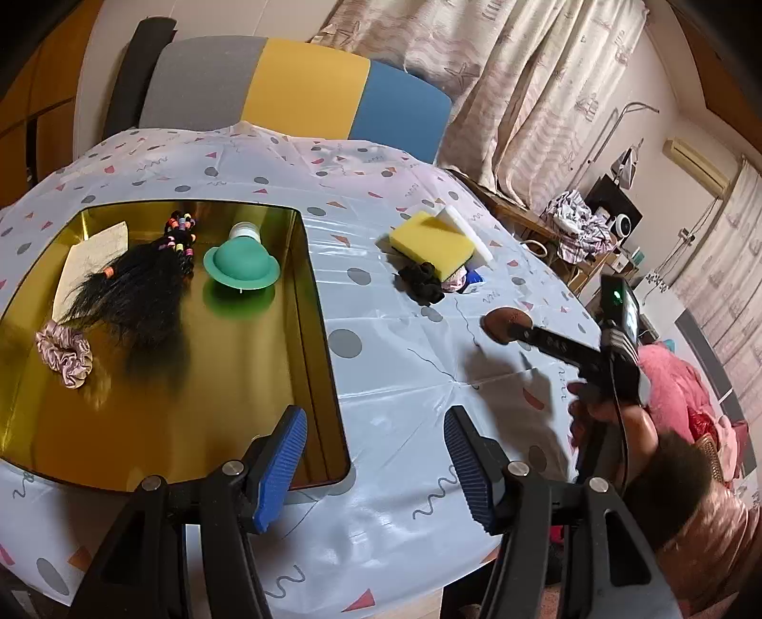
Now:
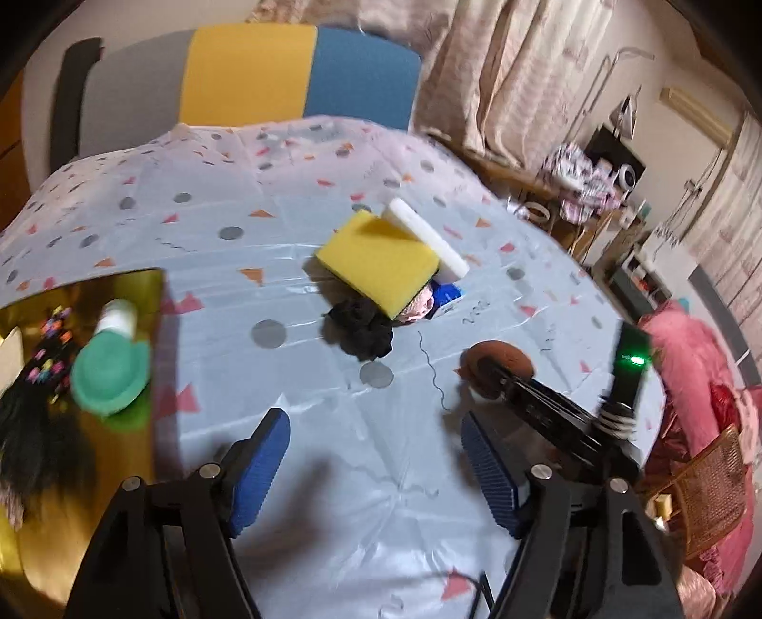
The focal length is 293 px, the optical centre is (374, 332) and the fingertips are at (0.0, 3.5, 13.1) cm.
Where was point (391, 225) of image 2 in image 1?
[443, 222]
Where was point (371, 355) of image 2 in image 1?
[428, 302]
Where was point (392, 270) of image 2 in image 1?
[445, 248]
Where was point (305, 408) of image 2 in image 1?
[389, 321]
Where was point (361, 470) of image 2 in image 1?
[429, 362]
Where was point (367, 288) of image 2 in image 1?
[428, 257]
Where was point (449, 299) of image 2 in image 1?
[475, 281]
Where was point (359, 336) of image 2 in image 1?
[421, 287]
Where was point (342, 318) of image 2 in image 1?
[410, 274]
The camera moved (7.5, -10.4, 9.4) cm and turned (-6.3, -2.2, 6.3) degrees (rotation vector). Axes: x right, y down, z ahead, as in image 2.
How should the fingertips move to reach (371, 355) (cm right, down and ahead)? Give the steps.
Match in image 1: (428, 302)
Lens distortion: small
With the camera's turn undone = (428, 302) rotated by (6.3, 2.2, -6.3) degrees = (435, 262)
Shift in y = 262 − 355 = -93 px
Pixels from centre = 262 − 332 = -70 px
Depth = (focal length × move down − pixels from centre × move ahead) / shift = (293 × (-10.4) − (-70) × 9.4) / (-93) = (-3047.2 − (-658)) / (-93) = -2389.2 / (-93) = 25.7 cm
Right of the camera = (x − centre x) × depth / focal length = (371 − 374) × 25.7 / 293 = -0.3 cm
Down from the camera = (y − centre y) × depth / focal length = (355 − 332) × 25.7 / 293 = 2.0 cm
Offset = (right, down, depth) − fingertips = (-0.3, 2.0, 25.7) − (0.0, 3.5, 13.1) = (-0.3, -1.5, 12.6) cm
Would the fingertips close on that exact spot? no
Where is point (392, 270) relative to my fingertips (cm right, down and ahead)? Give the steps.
Match in image 1: (445, 248)
Lens distortion: too large to triangulate
Estimated depth ≈ 25.4 cm
Right of the camera = (x − centre x) × depth / focal length = (392 − 374) × 25.4 / 293 = 1.6 cm
Down from the camera = (y − centre y) × depth / focal length = (270 − 332) × 25.4 / 293 = -5.4 cm
Offset = (right, down, depth) − fingertips = (1.6, -5.4, 25.4) − (0.0, 3.5, 13.1) = (1.6, -8.9, 12.3) cm
Would the fingertips close on that exact spot? no
